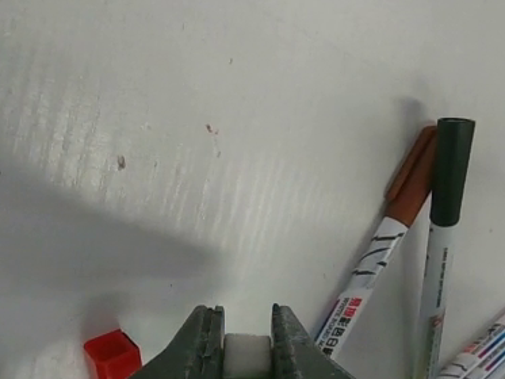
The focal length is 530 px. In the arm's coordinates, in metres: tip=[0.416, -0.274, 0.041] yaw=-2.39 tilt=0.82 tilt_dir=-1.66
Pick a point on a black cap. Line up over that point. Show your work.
Black cap: pixel (454, 130)
Where the gripper would land: (207, 291)
Offset right in the image ≈ 0.086 m
Offset up in the image ≈ 0.045 m
Image right, in the arm's axes = (cos(yaw), sin(yaw)) = (cos(-2.39), sin(-2.39)) = (-0.731, -0.683)
Image up, in the arm's axes = (-sin(yaw), cos(yaw)) = (0.683, -0.731)
Move = offset right × image right + offset up × image up = 0.086 × (-0.731, -0.683) + 0.045 × (0.683, -0.731) = (-0.032, -0.092) m
Goal = tip + move = (0.416, -0.274) + (-0.032, -0.092) = (0.384, -0.366) m
Distance to move = √((-0.032)² + (-0.092)²) = 0.097 m
Lined up already (within 0.02 m)? 0.097 ≥ 0.02, so no
